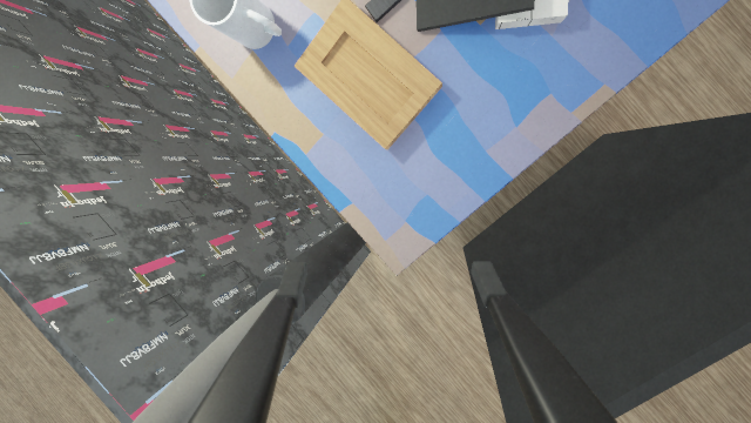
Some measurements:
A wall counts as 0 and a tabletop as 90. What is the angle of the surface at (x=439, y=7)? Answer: ~78 degrees
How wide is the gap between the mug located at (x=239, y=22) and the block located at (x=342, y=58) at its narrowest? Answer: ~3.8 cm
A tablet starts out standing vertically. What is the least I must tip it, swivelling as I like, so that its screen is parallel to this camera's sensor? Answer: ~76 degrees
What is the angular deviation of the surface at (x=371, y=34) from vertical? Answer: ~90 degrees
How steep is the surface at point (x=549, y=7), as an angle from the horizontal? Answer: ~0 degrees
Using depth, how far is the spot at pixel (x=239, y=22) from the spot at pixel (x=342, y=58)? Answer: ~13.9 cm
